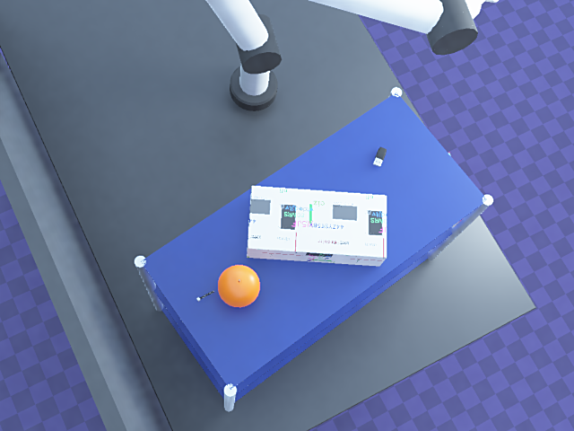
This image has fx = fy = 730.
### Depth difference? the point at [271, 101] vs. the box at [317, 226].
1.6 ft.

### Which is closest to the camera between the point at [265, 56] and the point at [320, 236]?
The point at [320, 236].

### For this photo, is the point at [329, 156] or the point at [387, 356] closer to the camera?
The point at [329, 156].

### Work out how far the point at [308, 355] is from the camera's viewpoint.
4.8 ft.

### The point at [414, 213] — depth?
3.9 ft.

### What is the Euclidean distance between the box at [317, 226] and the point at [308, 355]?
1.4 ft.

